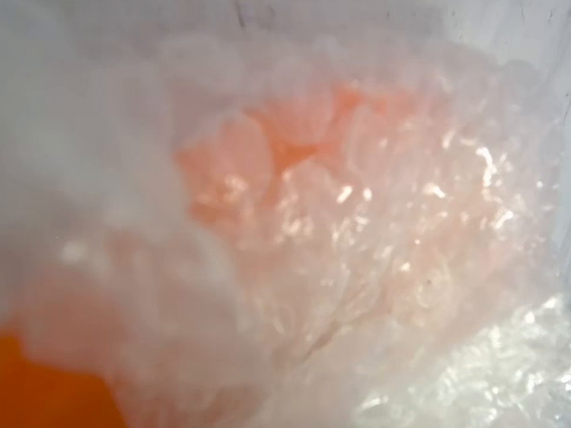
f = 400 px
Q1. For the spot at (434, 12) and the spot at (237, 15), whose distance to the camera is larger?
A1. The spot at (434, 12).

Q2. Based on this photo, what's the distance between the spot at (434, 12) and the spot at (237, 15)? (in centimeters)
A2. 4.7 centimetres.

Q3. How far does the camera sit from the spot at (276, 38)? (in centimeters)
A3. 6.3 centimetres.

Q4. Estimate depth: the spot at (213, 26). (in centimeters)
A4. 5.9 centimetres.

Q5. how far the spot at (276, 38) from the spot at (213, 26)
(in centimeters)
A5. 0.9 centimetres.

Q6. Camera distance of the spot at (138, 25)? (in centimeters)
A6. 5.5 centimetres.

